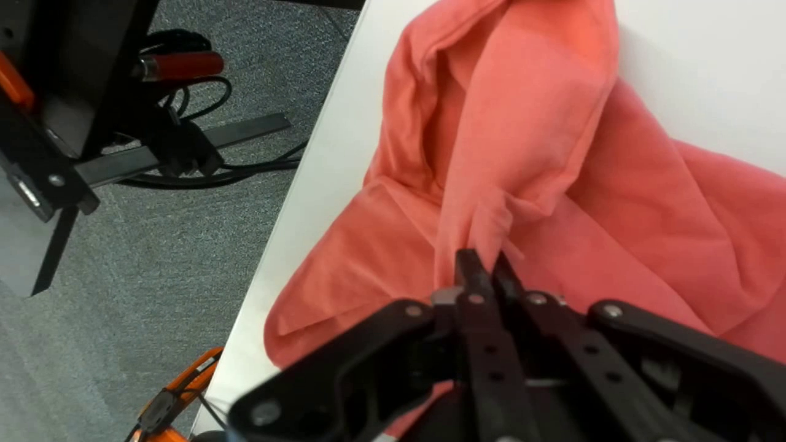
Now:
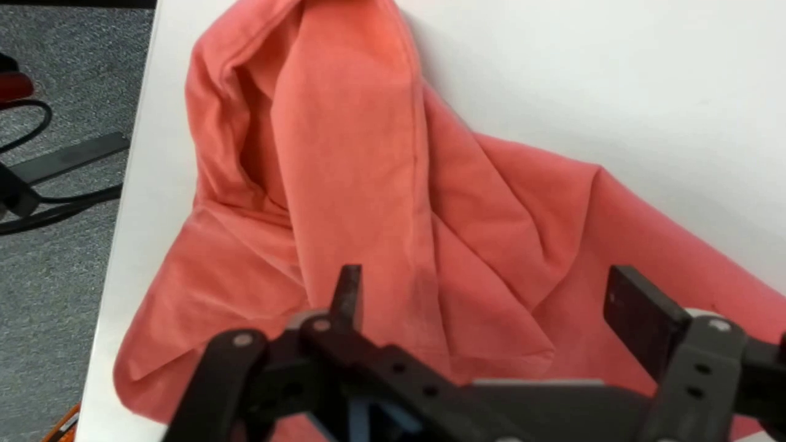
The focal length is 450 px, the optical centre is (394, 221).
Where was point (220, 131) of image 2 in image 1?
[410, 110]
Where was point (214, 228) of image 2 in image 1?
[383, 203]
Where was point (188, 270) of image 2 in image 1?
[349, 240]
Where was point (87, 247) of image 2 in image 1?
[215, 217]
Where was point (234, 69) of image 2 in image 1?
[438, 52]
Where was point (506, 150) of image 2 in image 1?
[712, 160]
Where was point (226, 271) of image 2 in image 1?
[384, 247]
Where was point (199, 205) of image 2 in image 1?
[374, 180]
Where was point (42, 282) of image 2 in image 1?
[174, 242]
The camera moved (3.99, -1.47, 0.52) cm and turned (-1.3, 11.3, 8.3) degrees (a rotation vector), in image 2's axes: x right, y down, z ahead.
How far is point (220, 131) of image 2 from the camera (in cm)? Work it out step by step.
In image 1: (410, 110)
Lens distortion: small
Without the rotation = (410, 110) rotated by (1.3, -11.3, -8.3) degrees = (303, 103)
Disparity in x = 303 - 220 = 83 px
Pixels from centre = 303 - 394 = -91 px
Depth = (focal length · move right - pixels from centre · move ahead) / disparity = (450 · 3.99 - (-91) · 0.52) / 83 = (1795.5 - (-47.32)) / 83 = 1842.82 / 83 = 22.2 cm
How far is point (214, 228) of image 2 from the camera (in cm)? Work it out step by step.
In image 1: (383, 203)
Lens distortion: small
Without the rotation = (383, 203) rotated by (1.3, -11.3, -8.3) degrees = (289, 201)
Disparity in x = 289 - 214 = 75 px
Pixels from centre = 289 - 394 = -105 px
Depth = (focal length · move right - pixels from centre · move ahead) / disparity = (450 · 3.99 - (-105) · 0.52) / 75 = (1795.5 - (-54.6)) / 75 = 1850.1 / 75 = 24.7 cm
